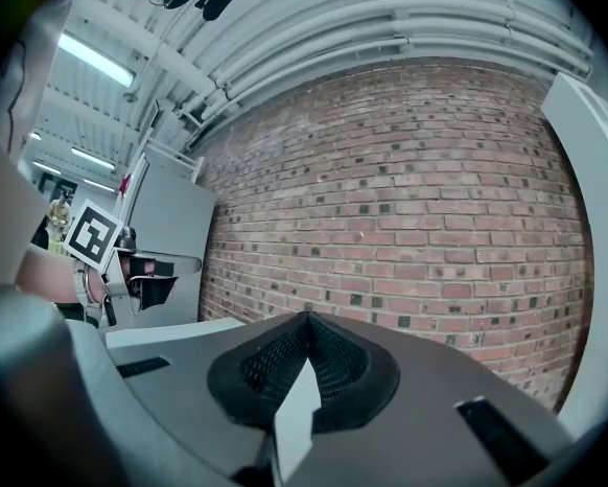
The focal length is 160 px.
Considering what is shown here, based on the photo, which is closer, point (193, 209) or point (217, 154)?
point (193, 209)

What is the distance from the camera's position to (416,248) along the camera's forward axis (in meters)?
0.484

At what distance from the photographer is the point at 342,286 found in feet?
1.934

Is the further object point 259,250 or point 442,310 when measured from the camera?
point 259,250

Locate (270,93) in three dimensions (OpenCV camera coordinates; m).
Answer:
(-0.325, -1.372, 1.106)

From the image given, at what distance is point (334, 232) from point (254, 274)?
47.0 cm

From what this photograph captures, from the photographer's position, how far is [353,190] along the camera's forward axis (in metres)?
0.629

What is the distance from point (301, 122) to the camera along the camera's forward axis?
2.797 ft

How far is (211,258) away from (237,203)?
0.428 m

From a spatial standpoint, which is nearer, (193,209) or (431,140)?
(431,140)

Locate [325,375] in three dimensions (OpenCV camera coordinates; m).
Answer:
(0.013, 0.083, 0.083)

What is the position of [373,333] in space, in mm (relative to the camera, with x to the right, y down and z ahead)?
(39, 52, 79)

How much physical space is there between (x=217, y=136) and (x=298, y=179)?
144.9 centimetres

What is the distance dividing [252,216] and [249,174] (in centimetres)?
33.6

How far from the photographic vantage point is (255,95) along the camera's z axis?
1.172 m

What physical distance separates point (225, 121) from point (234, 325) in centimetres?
205.8

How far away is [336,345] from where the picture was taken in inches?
3.10

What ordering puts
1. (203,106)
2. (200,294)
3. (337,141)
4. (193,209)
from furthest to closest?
1. (203,106)
2. (200,294)
3. (193,209)
4. (337,141)

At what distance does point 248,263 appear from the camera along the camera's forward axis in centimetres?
84.3

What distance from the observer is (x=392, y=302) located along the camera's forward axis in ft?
1.620

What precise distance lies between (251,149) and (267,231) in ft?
2.292

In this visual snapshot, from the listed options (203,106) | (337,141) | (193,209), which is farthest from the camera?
(203,106)

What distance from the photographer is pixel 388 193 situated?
55.8 cm
